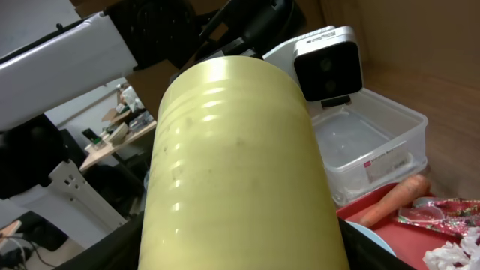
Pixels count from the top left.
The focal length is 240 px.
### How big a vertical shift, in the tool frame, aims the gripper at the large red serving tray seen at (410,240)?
down by 9 inches

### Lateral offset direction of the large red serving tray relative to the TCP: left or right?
right

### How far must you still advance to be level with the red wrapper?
8 inches

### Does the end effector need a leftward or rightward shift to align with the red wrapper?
right

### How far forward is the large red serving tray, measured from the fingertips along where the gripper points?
8 inches

